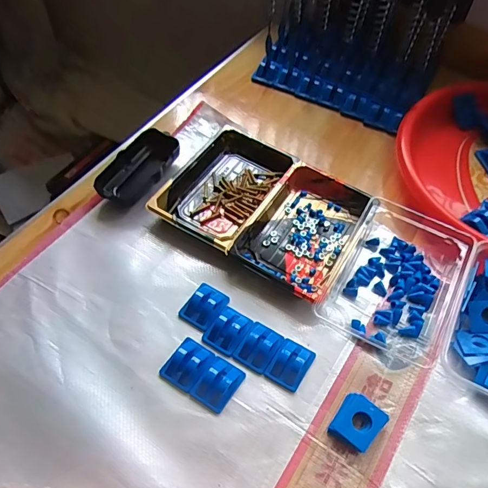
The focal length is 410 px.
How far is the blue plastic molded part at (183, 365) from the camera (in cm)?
38.1
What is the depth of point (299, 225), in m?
0.44
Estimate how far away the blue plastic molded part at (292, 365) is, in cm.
38.8
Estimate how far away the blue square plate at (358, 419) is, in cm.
36.5
